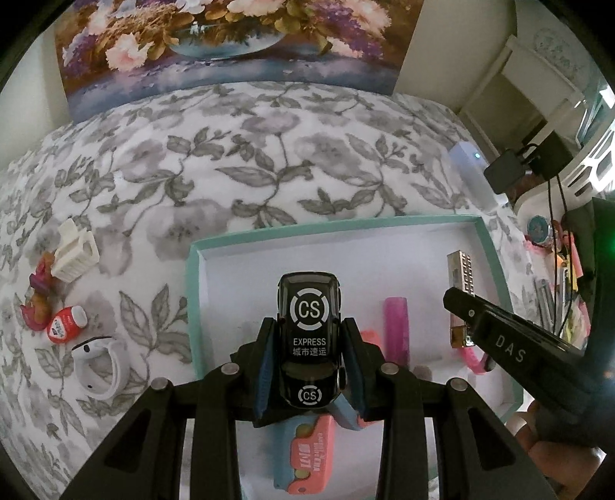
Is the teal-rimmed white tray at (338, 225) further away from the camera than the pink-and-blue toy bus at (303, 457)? Yes
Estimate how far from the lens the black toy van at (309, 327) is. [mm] Looks like 99 mm.
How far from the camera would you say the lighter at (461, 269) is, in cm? Looks like 16.5 cm.
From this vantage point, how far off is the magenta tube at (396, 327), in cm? 17.3 cm from the camera.
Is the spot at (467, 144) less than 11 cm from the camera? No
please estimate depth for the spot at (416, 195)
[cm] Close to 24.2 cm.
